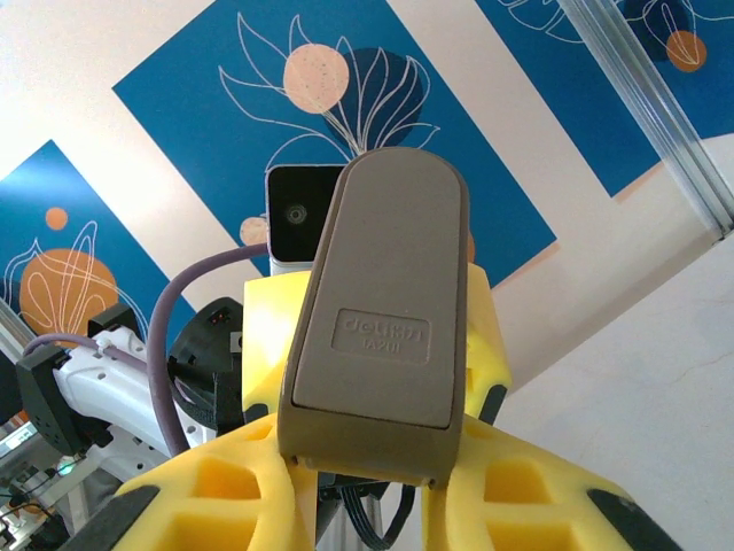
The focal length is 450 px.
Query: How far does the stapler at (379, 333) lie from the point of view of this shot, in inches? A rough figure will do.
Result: 3
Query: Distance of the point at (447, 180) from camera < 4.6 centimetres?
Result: no
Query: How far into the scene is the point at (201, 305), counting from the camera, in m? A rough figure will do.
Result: 0.73
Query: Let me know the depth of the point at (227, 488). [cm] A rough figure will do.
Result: 6
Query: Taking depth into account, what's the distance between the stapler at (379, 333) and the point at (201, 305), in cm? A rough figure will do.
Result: 71
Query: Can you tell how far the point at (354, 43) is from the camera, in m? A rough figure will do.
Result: 0.68
